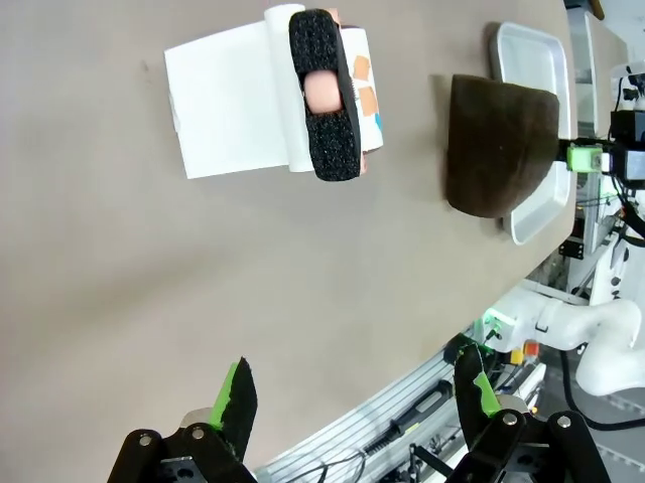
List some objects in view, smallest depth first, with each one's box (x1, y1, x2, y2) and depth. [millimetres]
- black foam block: [289, 9, 362, 181]; 142 mm
- white plastic tray: [490, 22, 571, 246]; 491 mm

